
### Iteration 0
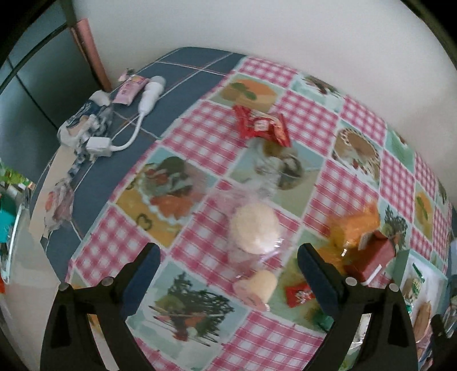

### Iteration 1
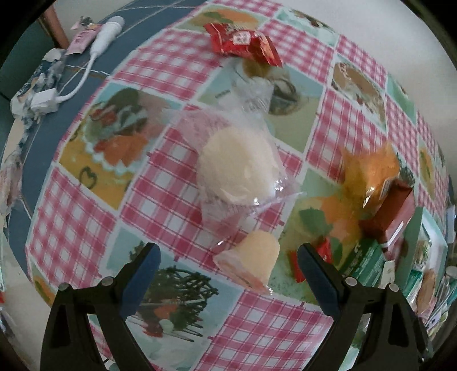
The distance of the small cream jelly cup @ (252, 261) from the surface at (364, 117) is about 9.2 inches.
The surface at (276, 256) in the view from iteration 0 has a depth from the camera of 7.8 inches.
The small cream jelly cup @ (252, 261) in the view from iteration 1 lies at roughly 4.0 inches from the camera.
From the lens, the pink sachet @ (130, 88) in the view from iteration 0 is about 11.7 inches away.
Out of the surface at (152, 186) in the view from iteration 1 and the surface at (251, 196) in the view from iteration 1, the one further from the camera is the surface at (152, 186) in the view from iteration 1.
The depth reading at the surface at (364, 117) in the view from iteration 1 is 6.6 inches.
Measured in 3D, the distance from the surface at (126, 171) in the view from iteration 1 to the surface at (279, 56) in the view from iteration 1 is 9.0 inches.
